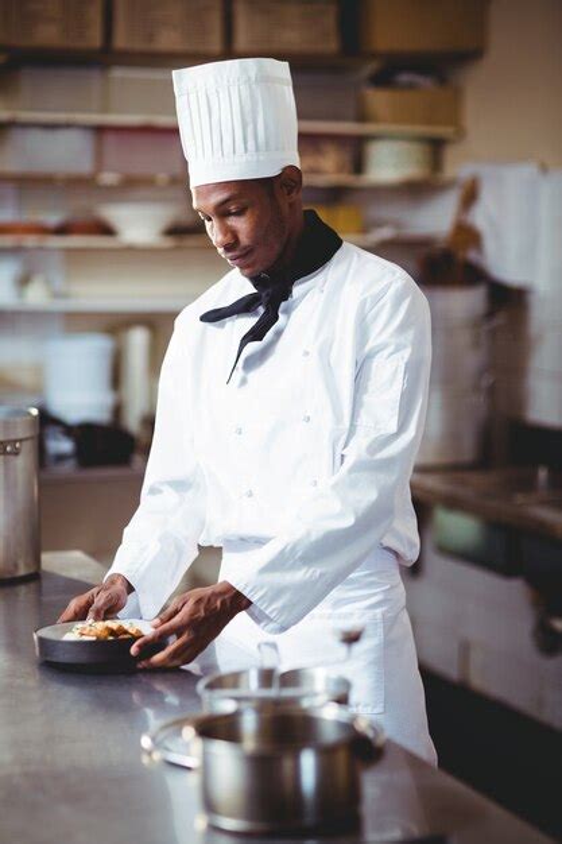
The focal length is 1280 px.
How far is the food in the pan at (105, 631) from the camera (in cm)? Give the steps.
Edges: (66, 632), (147, 630)
Actual size ≈ 12.5 cm
Size in the image = √((147 - 66)² + (632 - 630)²) = 81 px
Depth = focal length · actual size / size in the image = 1280 · 12.5 / 81 = 197.5 cm
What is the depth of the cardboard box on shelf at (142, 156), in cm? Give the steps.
Edges: (100, 154), (182, 154)
Actual size ≈ 35.0 cm
Size in the image = 182 - 100 = 82 px
Depth = focal length · actual size / size in the image = 1280 · 35.0 / 82 = 546.3 cm
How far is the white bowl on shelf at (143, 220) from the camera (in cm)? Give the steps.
Edges: (98, 213), (179, 213)
Actual size ≈ 34.0 cm
Size in the image = 179 - 98 = 81 px
Depth = focal length · actual size / size in the image = 1280 · 34.0 / 81 = 537.3 cm
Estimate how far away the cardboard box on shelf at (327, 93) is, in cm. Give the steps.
Edges: (295, 96), (359, 96)
Actual size ≈ 28.7 cm
Size in the image = 359 - 295 = 64 px
Depth = focal length · actual size / size in the image = 1280 · 28.7 / 64 = 574.0 cm
